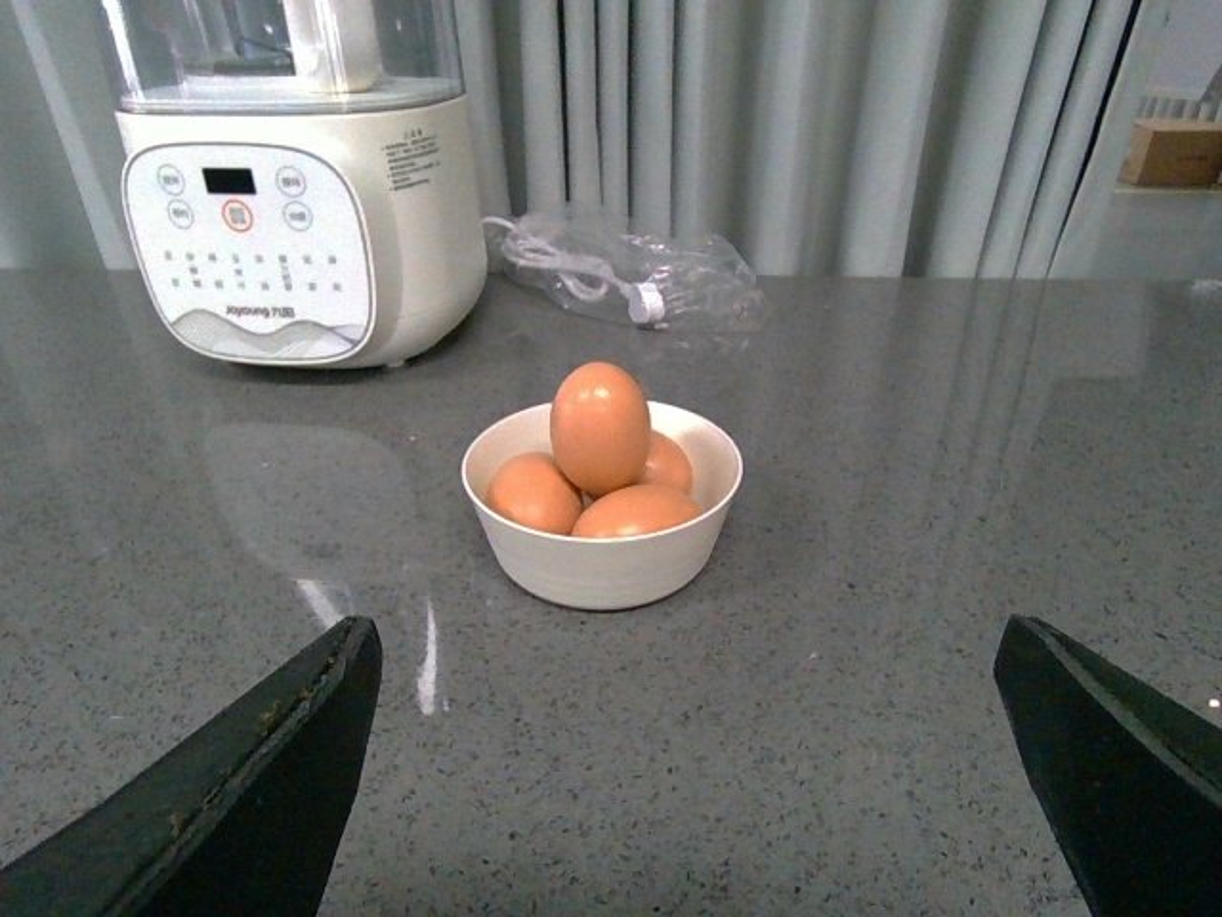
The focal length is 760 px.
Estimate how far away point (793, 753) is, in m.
0.25
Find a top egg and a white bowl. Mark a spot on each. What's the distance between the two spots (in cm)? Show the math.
Top egg: pixel (600, 409), depth ≈ 30.2 cm
White bowl: pixel (600, 574), depth ≈ 28.8 cm
Difference in the image plane ≈ 6.3 cm
Depth difference = 30.2 − 28.8 = 1.4 cm
Distance = √(difference in the image plane² + depth difference²) = √(6.3² + 1.4²) = 6.5 cm
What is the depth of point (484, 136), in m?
0.66
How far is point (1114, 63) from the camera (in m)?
0.61
